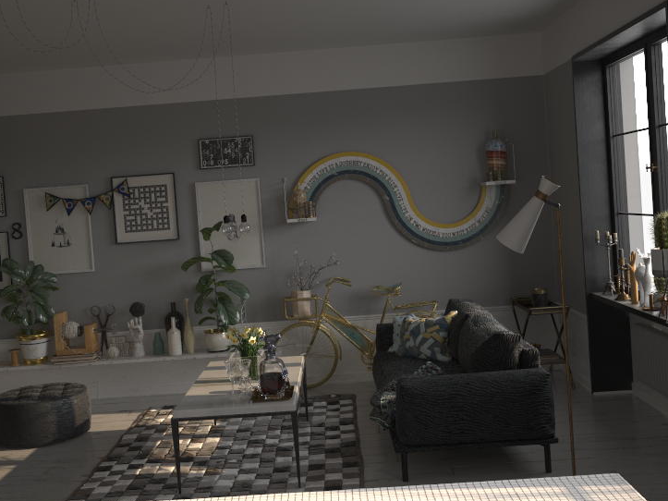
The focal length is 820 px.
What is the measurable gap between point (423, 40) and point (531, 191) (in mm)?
1653

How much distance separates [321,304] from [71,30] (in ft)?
10.4

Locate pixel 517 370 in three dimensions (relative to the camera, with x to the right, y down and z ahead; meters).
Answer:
(1.07, 0.69, 4.81)

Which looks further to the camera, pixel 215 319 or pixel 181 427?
pixel 215 319

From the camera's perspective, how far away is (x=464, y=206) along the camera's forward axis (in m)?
7.34

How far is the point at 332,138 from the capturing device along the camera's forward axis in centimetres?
730

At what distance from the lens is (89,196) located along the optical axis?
24.1 feet

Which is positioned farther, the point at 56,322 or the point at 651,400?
the point at 56,322

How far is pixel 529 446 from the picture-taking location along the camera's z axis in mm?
5276

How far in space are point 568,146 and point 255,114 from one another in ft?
8.87

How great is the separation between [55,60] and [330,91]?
2.38 metres

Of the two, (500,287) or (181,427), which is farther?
(500,287)

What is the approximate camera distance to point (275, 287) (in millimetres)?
7388

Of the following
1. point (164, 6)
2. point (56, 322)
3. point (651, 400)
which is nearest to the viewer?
point (164, 6)

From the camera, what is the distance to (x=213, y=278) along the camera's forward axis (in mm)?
7381

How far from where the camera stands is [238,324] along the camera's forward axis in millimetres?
7381

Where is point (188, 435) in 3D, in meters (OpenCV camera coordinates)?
(-1.06, 1.34, 5.95)

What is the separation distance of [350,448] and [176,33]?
130 inches

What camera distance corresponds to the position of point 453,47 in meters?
7.25

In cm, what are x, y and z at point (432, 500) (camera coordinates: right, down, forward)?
(28, 71, 236)

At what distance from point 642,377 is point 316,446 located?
2399 mm

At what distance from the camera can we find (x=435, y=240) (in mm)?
7327

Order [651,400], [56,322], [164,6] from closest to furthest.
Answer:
[164,6] < [651,400] < [56,322]
